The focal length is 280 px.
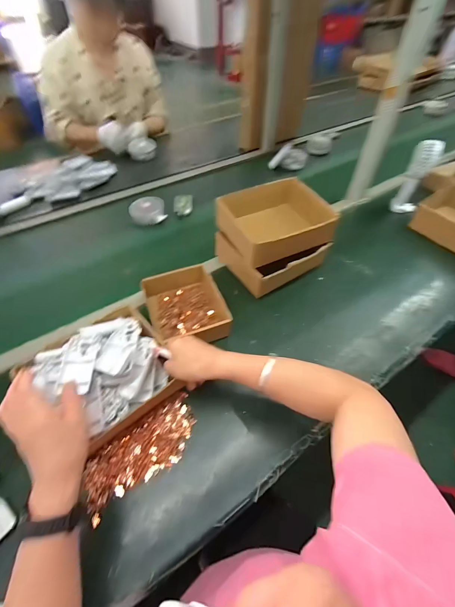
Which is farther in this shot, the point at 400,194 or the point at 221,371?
the point at 400,194

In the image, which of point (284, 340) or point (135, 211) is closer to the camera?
point (284, 340)

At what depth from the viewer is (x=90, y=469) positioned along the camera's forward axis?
1.344ft

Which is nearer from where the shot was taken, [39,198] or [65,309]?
[39,198]

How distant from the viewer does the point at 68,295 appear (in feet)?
3.00

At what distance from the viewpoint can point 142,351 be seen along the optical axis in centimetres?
46.3

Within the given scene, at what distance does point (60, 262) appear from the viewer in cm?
85.9

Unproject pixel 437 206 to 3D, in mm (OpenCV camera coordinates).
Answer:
(643, -296, 859)

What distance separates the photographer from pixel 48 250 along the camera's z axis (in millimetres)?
837

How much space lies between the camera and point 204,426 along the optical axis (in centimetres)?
49.9

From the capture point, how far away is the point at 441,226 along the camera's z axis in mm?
764

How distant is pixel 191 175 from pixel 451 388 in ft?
4.55

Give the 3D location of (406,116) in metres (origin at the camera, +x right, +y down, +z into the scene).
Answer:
(1.036, -1.081, 1.625)

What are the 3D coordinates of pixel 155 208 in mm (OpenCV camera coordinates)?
(-196, -260, 767)

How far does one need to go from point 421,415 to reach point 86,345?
1.34 m

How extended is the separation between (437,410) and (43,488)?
4.584ft

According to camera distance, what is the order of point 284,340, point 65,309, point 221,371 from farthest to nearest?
1. point 65,309
2. point 284,340
3. point 221,371

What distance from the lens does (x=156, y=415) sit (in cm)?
45.6

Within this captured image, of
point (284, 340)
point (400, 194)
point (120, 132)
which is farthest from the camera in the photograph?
point (120, 132)

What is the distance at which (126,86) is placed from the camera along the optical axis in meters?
1.11

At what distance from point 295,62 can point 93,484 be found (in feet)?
4.32

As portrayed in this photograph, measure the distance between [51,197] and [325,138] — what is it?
3.289 feet

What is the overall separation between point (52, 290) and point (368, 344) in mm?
893
